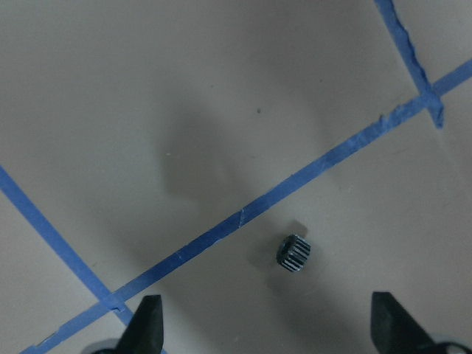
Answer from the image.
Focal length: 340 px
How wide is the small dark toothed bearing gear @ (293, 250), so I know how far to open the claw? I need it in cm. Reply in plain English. It measures about 1.9 cm.
